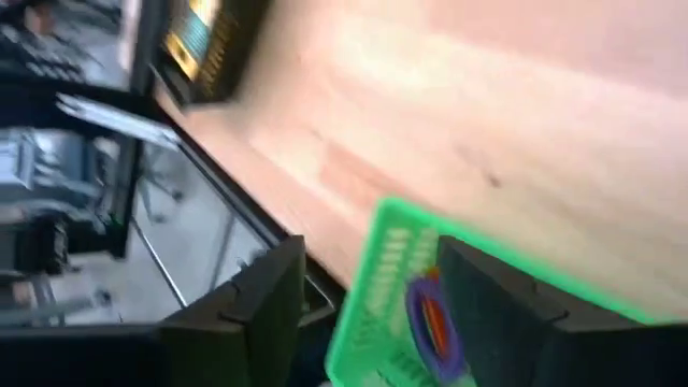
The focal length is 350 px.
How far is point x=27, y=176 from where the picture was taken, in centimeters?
It's about 194.2 cm away.
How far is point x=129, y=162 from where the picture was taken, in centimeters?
It's about 55.1 cm away.
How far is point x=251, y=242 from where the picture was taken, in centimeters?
It's about 35.2 cm away.
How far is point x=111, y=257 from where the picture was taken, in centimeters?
It's about 60.6 cm away.
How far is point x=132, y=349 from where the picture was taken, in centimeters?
It's about 3.4 cm away.
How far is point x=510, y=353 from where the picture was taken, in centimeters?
It's about 6.9 cm away.
